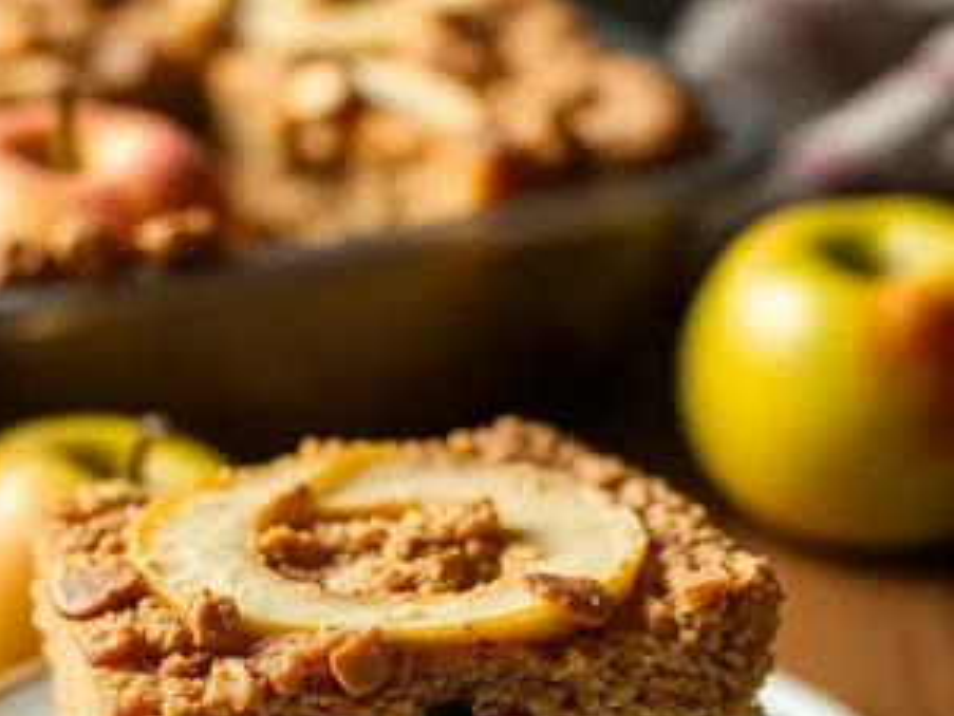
(1) Distance of the red apple at [42, 185] relative to the slice of apple cake at [397, 701]?
(A) 21.8 centimeters (B) 12.3 centimeters
Solution: A
(2) The red apple at [42, 185] and the caramelized apple ring at [391, 483]: which is further from the camera?
(A) the caramelized apple ring (B) the red apple
Solution: B
(3) Which is nearer to us in this shot, the yellow apple at [11, 517] or the slice of apple cake?
(A) the slice of apple cake (B) the yellow apple
Solution: A
(4) Between the caramelized apple ring at [391, 483] and the yellow apple at [11, 517], what's the distance?
(A) 5.4 centimeters (B) 9.2 centimeters (C) 15.7 centimeters
Solution: B
(5) What is the longest measurement of the caramelized apple ring at [391, 483]?
(A) 7.4 centimeters (B) 3.4 centimeters
Solution: A
